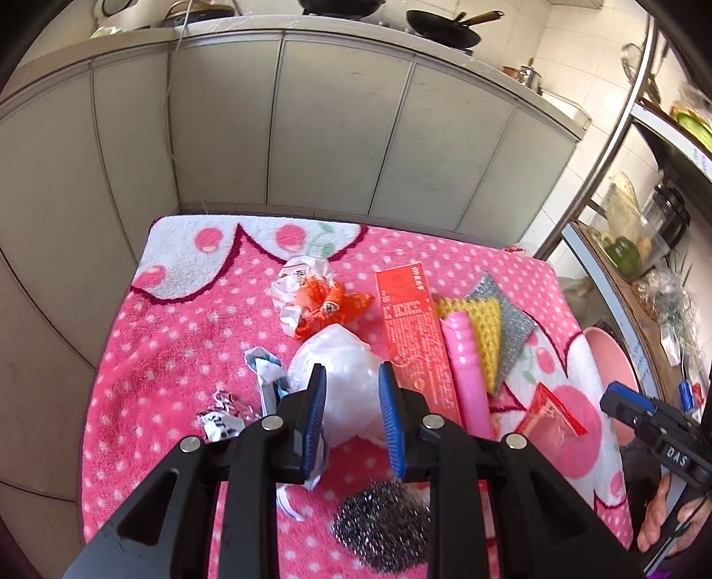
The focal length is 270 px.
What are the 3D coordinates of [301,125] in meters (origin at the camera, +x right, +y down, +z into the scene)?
(-0.170, -0.571, 0.738)

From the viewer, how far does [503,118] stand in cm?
69.7

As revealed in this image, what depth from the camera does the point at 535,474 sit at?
0.05 metres

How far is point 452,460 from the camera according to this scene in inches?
2.38

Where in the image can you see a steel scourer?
(382, 526)

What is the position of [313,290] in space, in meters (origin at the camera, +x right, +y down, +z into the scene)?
(-0.027, -0.009, 0.184)

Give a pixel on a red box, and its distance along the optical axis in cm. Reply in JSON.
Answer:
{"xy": [413, 330], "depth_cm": 19.4}

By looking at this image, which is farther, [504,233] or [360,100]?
[504,233]

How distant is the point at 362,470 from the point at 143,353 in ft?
0.56

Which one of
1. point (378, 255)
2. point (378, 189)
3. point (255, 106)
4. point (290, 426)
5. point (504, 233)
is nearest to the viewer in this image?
point (290, 426)

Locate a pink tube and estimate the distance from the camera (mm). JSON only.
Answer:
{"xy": [467, 370], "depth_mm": 179}

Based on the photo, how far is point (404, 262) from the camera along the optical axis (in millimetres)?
270

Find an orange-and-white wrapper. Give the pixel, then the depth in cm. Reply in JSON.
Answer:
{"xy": [311, 299], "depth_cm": 18.1}

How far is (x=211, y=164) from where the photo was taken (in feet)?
2.62

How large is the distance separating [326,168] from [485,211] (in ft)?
2.24

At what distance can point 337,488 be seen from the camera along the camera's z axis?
14.1 cm

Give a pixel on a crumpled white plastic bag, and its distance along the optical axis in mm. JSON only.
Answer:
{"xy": [342, 365], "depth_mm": 134}

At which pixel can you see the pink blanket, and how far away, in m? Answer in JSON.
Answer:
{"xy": [187, 321], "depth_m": 0.184}

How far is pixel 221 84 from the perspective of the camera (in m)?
0.57

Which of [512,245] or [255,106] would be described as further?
[512,245]

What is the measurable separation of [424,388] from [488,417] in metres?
0.06

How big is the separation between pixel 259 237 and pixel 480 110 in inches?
35.39

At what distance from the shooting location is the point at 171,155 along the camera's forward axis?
72.5cm
